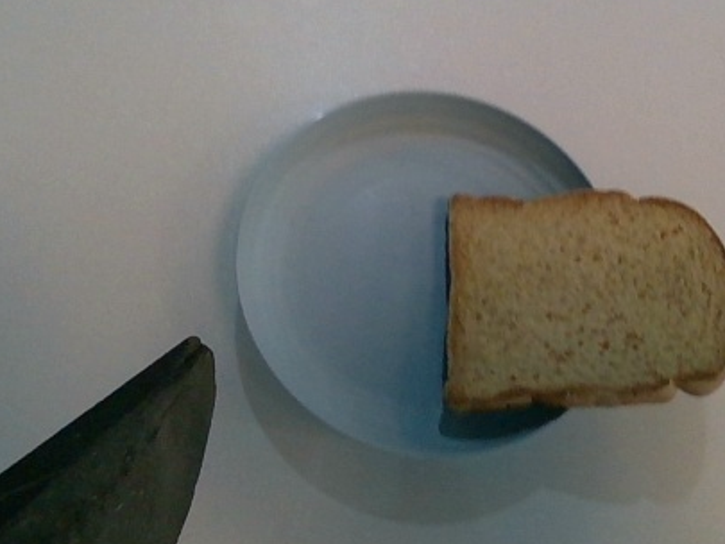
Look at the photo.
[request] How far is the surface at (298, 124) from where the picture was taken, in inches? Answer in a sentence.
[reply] Relative to the camera, the surface at (298, 124) sits at a depth of 16.5 inches.
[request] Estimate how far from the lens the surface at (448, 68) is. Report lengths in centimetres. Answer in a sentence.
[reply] From the viewpoint of this photo, the surface at (448, 68) is 44.5 centimetres away.
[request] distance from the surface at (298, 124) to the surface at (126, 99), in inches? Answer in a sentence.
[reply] In the real scene, the surface at (298, 124) and the surface at (126, 99) are separated by 3.9 inches, point to point.
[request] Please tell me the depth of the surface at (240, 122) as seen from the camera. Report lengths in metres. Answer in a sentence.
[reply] In this image, the depth of the surface at (240, 122) is roughly 0.417 metres.
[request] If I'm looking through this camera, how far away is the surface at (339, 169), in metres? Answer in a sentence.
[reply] The camera is separated from the surface at (339, 169) by 0.402 metres.
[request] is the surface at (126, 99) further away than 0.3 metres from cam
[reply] Yes
